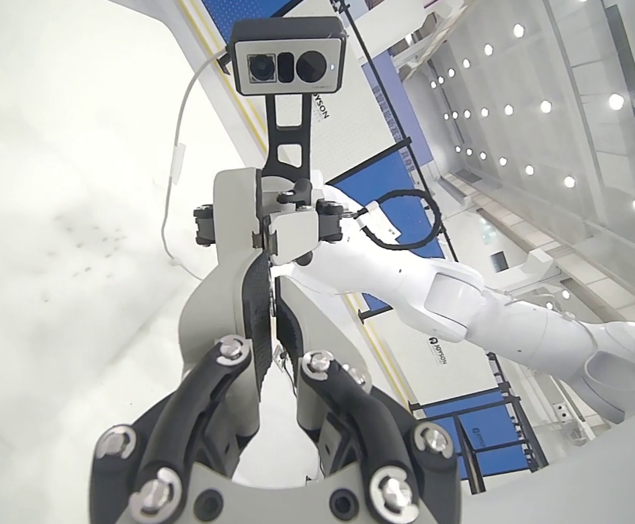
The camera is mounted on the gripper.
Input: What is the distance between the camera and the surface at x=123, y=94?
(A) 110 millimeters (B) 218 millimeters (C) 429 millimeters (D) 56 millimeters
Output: C
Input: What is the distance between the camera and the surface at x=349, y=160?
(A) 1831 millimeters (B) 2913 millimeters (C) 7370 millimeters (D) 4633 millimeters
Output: B
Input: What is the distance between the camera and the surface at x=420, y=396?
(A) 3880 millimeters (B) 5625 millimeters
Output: A
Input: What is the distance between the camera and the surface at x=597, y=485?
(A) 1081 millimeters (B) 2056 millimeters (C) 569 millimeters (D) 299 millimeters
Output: D
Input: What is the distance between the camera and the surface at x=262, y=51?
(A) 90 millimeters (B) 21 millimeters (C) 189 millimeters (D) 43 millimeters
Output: C
